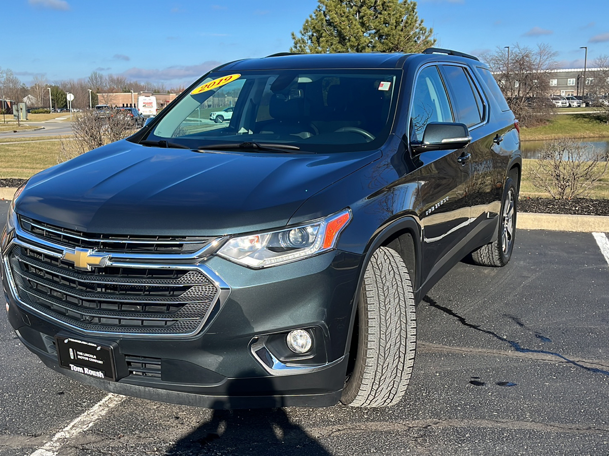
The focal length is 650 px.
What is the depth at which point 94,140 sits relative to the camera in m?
13.0

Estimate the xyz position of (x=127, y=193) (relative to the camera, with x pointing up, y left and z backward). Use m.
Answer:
(0.16, 0.81, -2.96)

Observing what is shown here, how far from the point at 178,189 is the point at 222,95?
5.96ft

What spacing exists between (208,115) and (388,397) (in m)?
2.28

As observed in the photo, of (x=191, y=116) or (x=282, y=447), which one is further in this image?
(x=191, y=116)

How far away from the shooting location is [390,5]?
32997mm

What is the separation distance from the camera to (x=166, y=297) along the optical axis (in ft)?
8.80

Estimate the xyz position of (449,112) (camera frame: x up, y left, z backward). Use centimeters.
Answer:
(82, -102, -468)

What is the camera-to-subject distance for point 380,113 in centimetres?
392

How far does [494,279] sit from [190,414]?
11.6 ft

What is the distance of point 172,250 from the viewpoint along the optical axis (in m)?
2.67

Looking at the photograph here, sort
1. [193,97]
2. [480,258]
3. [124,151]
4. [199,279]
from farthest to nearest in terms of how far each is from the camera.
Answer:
[480,258]
[193,97]
[124,151]
[199,279]

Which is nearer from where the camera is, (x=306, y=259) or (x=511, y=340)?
(x=306, y=259)

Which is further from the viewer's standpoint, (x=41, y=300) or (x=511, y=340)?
(x=511, y=340)

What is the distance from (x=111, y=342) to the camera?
8.99 feet

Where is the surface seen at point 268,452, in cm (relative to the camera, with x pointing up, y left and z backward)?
(-102, 16, -295)

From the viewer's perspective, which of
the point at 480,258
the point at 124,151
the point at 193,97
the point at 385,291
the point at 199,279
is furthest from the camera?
the point at 480,258

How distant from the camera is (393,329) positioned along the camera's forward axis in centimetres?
316

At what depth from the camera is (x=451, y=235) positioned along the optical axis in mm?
4358

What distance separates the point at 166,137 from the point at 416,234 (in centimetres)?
175

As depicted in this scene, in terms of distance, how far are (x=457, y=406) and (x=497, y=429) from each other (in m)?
0.28

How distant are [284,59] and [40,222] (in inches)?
99.2

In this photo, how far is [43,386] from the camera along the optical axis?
3615mm
